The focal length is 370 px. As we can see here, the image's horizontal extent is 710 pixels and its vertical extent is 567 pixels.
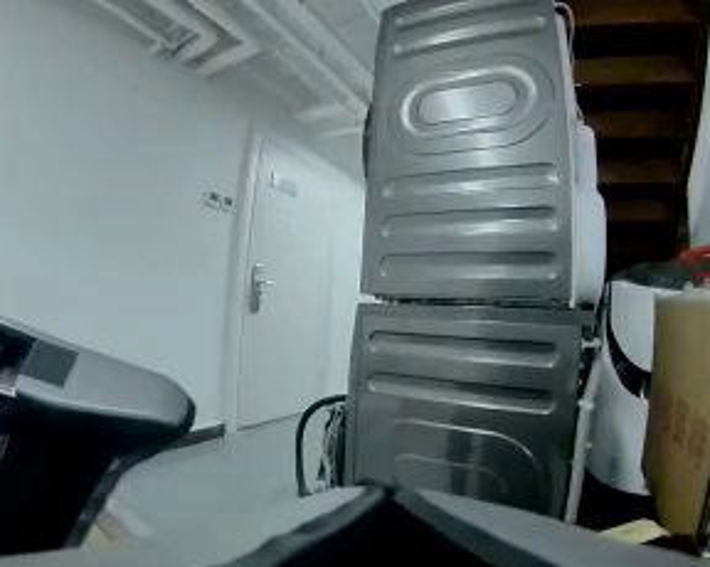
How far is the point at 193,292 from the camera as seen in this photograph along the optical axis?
2.259 metres

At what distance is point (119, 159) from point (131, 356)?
1075mm

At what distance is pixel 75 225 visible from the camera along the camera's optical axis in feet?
5.373

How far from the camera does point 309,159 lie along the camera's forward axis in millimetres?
3178

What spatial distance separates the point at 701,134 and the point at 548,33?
1.836m

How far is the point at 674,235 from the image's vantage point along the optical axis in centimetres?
197.0

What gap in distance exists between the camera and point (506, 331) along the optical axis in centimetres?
73.4

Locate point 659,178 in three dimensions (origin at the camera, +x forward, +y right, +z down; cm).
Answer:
(165.8, 166.5, -60.5)

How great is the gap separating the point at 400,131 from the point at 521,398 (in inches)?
27.54

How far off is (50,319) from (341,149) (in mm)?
2670

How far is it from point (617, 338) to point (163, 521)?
6.387 ft

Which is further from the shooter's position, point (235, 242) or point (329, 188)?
point (329, 188)

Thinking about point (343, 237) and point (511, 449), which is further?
point (343, 237)

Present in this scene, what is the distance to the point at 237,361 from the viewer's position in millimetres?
2543

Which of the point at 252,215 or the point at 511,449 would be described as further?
the point at 252,215

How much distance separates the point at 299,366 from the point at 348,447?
7.481 ft

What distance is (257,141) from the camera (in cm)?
266.6

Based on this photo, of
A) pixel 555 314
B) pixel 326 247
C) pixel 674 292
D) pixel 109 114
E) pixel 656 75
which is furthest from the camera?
pixel 326 247

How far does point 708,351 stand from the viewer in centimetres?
46.7

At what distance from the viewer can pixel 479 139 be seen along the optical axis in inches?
31.78

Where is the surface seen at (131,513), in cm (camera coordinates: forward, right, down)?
(125.3, -92.7, 92.3)

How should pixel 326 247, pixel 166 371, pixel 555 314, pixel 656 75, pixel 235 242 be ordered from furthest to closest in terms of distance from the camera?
pixel 326 247 → pixel 235 242 → pixel 166 371 → pixel 656 75 → pixel 555 314

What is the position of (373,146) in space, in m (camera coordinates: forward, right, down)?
(0.952, 0.046, -0.360)
